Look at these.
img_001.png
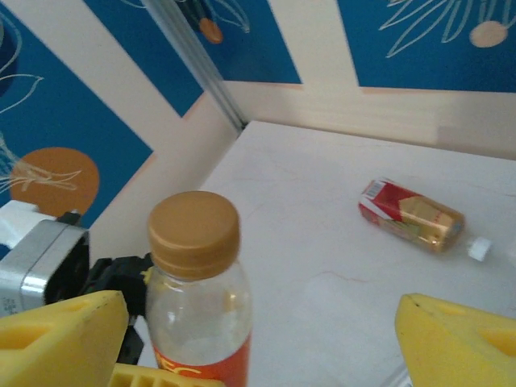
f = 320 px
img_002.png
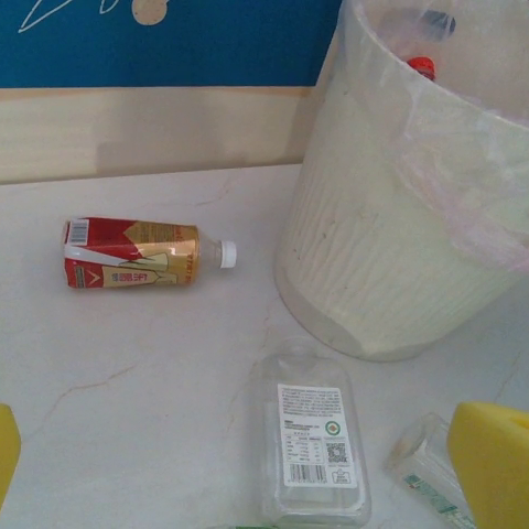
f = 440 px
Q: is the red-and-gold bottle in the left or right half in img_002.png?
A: left
